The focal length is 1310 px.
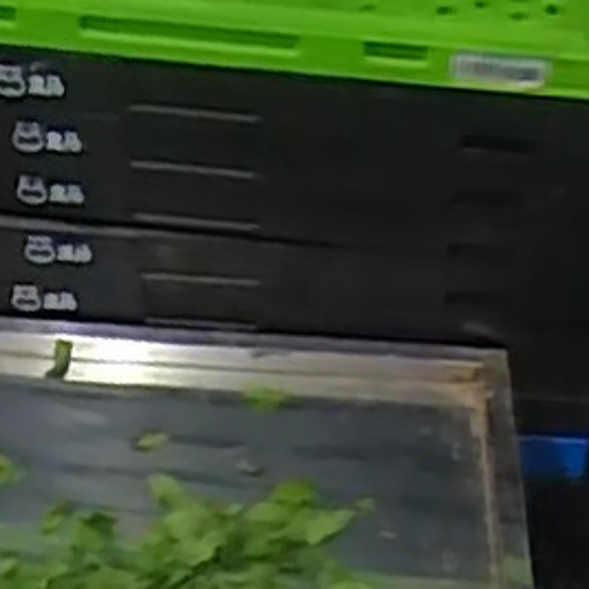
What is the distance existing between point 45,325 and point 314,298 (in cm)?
19.0

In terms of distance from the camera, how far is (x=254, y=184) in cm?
86.4

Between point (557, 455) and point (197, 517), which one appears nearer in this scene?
point (197, 517)

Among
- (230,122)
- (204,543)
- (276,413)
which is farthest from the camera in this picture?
(276,413)

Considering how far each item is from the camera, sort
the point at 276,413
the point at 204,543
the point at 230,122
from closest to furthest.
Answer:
the point at 204,543 < the point at 230,122 < the point at 276,413

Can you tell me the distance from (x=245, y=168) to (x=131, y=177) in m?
0.077

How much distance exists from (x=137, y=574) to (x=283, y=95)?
0.311 m

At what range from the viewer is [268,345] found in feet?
3.017

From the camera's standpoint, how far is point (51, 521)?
0.787 m

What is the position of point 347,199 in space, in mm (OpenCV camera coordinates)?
(35, -63, 869)

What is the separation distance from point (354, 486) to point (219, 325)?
16.9 centimetres

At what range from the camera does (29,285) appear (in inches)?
35.76

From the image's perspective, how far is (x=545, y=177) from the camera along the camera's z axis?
853mm

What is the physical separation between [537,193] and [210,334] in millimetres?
244

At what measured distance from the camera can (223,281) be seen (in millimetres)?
908

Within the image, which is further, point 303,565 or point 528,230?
point 528,230

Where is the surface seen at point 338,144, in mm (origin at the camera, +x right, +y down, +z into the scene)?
(28, -96, 847)

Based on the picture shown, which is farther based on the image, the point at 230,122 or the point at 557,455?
the point at 557,455

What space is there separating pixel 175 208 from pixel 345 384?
0.570ft

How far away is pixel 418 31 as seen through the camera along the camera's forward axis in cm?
82.7

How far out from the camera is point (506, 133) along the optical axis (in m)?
0.843

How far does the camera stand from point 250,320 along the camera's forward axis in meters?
0.922

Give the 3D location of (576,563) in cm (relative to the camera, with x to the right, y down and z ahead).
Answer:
(24.6, 23.5, 113.2)
